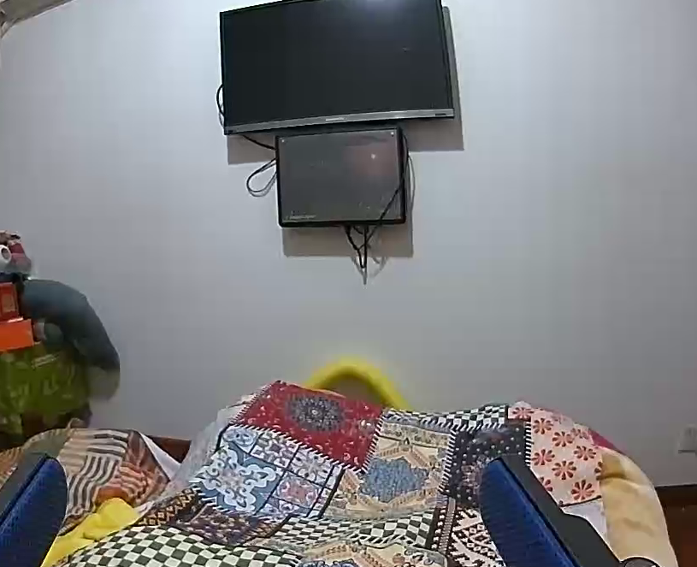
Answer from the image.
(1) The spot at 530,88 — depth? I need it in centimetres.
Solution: I'd say 151.1 cm.
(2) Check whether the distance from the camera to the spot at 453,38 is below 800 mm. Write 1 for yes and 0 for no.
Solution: 0
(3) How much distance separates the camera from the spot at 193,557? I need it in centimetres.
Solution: Close to 51.5 cm.
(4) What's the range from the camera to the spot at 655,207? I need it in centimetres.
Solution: 147.7 cm or so.
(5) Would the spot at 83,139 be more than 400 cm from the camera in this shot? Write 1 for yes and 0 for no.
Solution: 0
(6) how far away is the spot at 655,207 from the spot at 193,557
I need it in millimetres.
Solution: Roughly 1603 mm.
